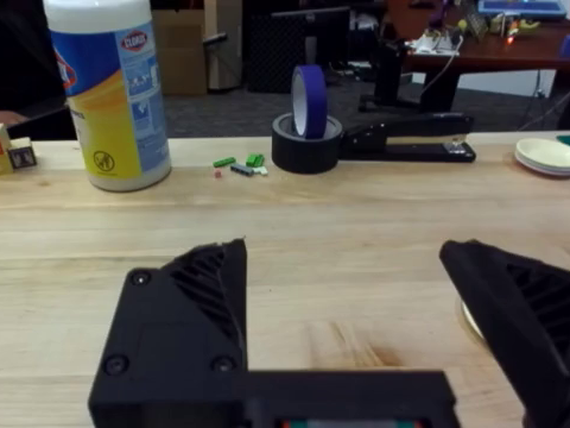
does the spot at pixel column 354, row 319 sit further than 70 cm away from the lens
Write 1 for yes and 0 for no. 0
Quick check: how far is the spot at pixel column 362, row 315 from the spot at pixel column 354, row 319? Roughly 1 cm
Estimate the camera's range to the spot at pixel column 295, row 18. Roughly 298 cm
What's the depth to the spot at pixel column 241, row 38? Roughly 312 cm
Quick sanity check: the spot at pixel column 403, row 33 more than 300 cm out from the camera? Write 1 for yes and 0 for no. 0
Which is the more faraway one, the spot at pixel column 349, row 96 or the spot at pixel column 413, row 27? The spot at pixel column 349, row 96
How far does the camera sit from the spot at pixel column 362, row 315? Roughly 39 cm
